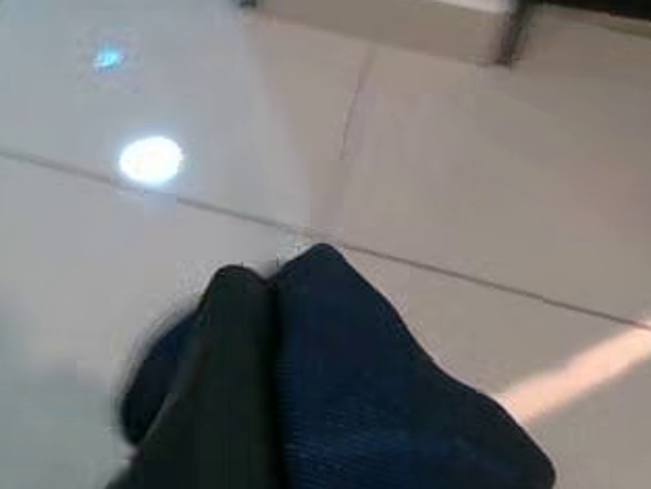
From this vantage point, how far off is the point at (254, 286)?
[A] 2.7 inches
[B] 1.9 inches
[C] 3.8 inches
[C] 3.8 inches
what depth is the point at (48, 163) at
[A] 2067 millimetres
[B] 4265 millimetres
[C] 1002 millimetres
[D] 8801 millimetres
[C] 1002 millimetres
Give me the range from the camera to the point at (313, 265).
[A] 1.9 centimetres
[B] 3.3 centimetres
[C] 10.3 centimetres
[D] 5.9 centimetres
[C] 10.3 centimetres
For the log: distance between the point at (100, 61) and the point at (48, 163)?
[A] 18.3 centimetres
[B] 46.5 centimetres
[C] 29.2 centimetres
[A] 18.3 centimetres
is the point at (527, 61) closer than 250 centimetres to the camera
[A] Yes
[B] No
[A] Yes
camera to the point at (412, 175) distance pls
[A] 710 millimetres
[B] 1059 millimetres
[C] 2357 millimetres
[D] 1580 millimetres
[B] 1059 millimetres
